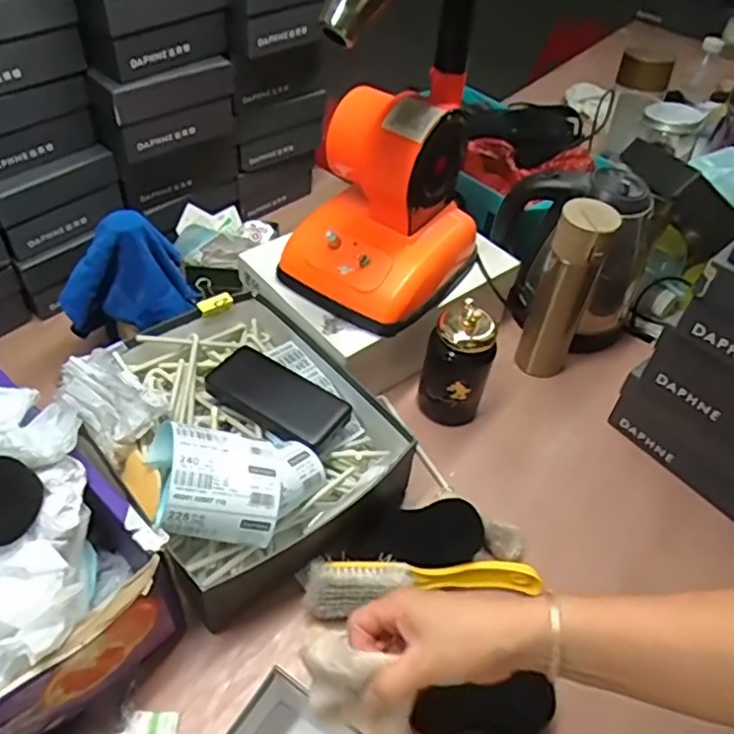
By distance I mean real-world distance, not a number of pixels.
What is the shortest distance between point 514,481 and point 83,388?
1.628 feet

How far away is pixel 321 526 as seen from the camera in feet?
2.019

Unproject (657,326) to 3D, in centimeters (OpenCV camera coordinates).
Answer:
(40.8, -5.8, 90.6)

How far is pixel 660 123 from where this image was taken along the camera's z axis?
1.042m

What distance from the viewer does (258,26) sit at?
779 millimetres

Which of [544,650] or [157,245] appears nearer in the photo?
[544,650]

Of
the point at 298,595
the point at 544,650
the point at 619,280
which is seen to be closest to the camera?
the point at 544,650

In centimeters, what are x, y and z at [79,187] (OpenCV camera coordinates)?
(-36.7, -22.8, 82.3)

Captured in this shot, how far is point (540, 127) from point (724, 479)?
0.596m

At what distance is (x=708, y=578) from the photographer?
714mm

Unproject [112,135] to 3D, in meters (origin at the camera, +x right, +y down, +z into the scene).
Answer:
(-0.309, -0.282, 0.786)

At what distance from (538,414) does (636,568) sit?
212 mm

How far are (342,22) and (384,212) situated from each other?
0.853 feet

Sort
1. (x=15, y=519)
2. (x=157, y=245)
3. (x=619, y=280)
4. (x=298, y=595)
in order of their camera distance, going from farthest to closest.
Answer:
(x=619, y=280) > (x=157, y=245) > (x=298, y=595) > (x=15, y=519)

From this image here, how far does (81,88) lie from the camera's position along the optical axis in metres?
0.775

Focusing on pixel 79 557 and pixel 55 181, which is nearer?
pixel 79 557

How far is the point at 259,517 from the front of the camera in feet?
1.933

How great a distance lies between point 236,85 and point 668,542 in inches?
30.73

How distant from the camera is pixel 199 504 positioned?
0.567 meters

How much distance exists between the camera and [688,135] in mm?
1063

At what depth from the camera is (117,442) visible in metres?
0.677

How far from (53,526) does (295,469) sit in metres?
0.217
